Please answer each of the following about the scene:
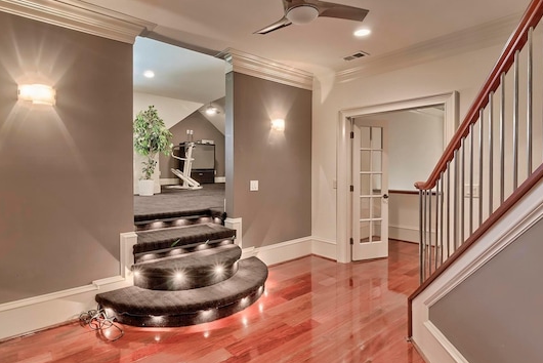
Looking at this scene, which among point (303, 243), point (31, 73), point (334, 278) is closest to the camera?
point (31, 73)

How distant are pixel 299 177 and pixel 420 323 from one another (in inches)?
107

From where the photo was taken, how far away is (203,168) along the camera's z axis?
8568 mm

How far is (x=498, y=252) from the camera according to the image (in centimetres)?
155

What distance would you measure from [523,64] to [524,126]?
57cm

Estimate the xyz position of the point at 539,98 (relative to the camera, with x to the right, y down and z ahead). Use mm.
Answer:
(2383, -733, 2987)

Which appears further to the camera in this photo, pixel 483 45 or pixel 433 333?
pixel 483 45

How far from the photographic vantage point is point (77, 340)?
2.46m

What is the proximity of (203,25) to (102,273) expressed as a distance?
8.32 feet

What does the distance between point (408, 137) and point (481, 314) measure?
512 cm

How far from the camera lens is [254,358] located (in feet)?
7.42

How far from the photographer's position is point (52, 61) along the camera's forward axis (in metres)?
2.66

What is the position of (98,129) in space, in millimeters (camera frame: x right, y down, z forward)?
(-1572, -470, 2917)

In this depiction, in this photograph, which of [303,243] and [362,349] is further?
[303,243]

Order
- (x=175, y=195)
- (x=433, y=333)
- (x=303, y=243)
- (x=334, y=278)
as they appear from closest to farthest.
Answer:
(x=433, y=333)
(x=334, y=278)
(x=303, y=243)
(x=175, y=195)

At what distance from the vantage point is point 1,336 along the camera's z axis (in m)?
2.42

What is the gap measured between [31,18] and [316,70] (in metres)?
3.26

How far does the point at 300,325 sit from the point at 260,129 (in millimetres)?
2452

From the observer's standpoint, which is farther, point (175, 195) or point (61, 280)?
point (175, 195)

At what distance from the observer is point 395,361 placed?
225 cm

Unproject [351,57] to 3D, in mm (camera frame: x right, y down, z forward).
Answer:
(992, -1528, 4087)

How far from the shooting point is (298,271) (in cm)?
418

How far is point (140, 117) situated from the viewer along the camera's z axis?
19.5ft
